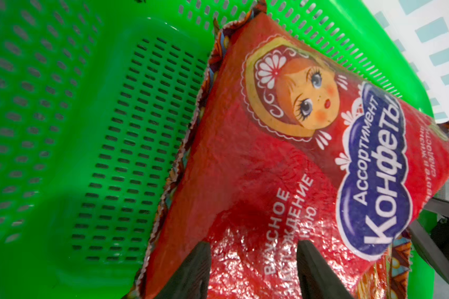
Sideways adjustment for the green basket at (100, 66)?
108 mm to the left
left or right of the gripper, the red candy bag at (312, 154)?
right
up or down in the picture so the gripper points at the red candy bag at (312, 154)
up
After going 100 mm forward, am I still short of the green basket at (100, 66)?
nope
